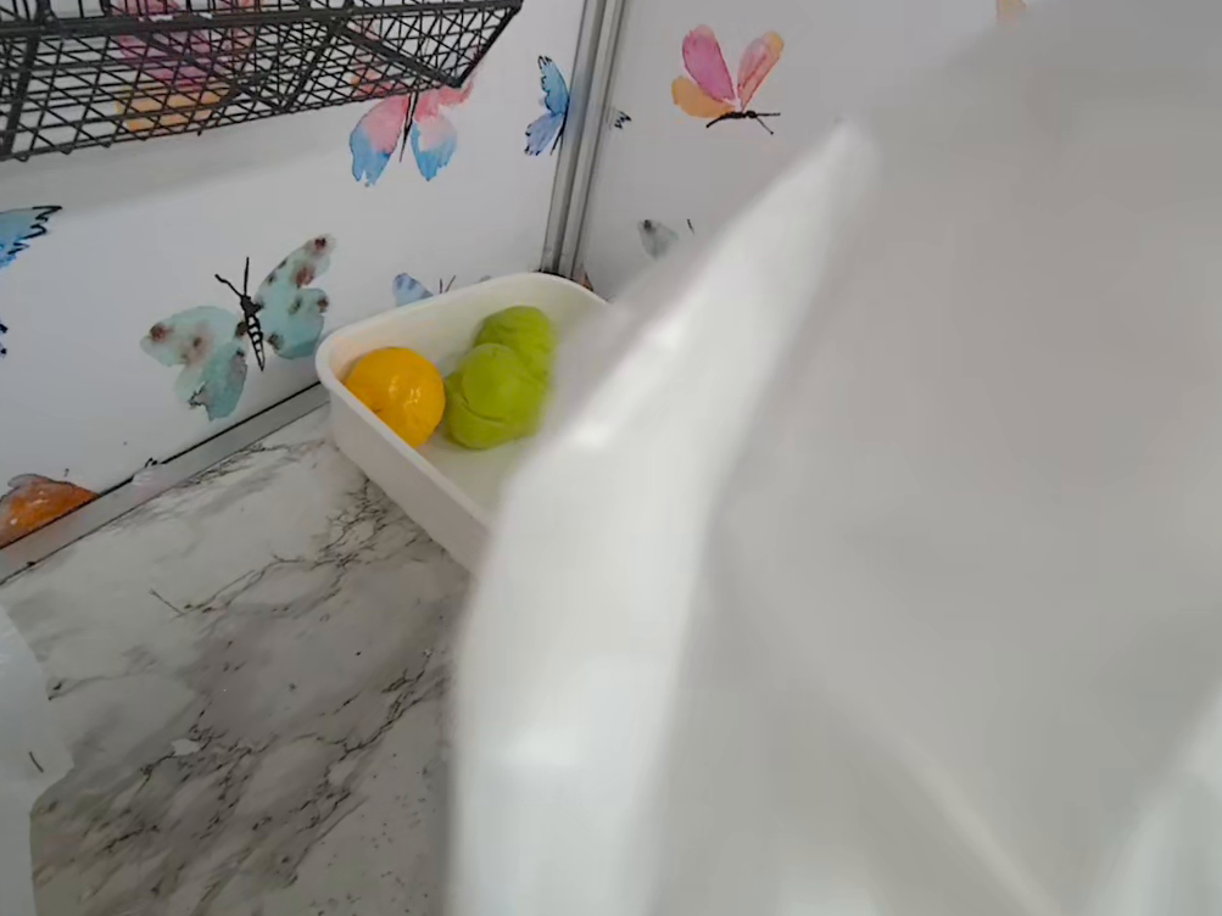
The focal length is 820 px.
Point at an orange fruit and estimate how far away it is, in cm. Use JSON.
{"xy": [397, 385], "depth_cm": 54.7}
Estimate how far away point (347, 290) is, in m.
0.649
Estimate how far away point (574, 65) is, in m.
0.801
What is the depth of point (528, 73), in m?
0.744
